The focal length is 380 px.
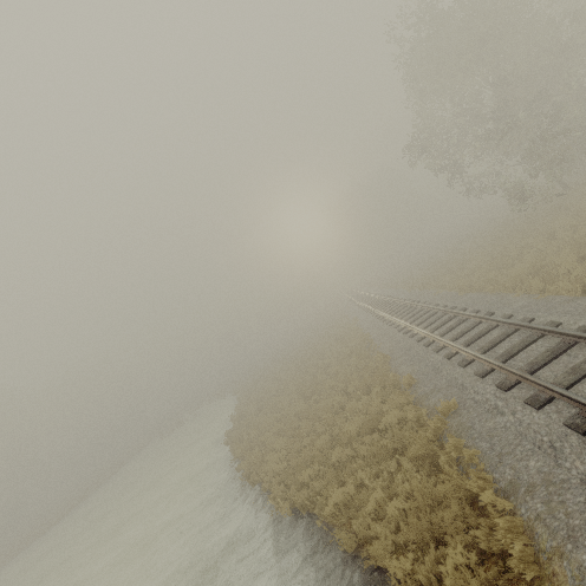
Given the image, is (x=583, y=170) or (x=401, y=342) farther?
(x=583, y=170)

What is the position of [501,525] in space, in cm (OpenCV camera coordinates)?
(304, 333, 562)

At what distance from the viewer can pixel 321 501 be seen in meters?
9.89

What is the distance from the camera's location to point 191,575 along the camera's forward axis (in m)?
12.6

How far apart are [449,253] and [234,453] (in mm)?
27324

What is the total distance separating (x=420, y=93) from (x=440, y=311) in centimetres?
2240

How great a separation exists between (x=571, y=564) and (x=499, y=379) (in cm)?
475

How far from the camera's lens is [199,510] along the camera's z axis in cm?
1733

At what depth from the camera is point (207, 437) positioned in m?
32.4

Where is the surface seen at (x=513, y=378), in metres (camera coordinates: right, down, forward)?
(5.01, 1.91, 8.49)

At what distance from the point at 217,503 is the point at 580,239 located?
18.2 meters

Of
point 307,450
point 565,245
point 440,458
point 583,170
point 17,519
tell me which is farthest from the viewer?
point 17,519

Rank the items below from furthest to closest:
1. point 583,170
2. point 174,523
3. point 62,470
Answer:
point 62,470 > point 583,170 > point 174,523

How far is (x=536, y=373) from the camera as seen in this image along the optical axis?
8.18 metres

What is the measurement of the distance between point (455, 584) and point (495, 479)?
191 centimetres

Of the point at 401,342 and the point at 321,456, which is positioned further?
the point at 401,342

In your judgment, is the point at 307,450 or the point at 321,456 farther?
the point at 307,450

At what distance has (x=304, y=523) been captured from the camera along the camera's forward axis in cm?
1052
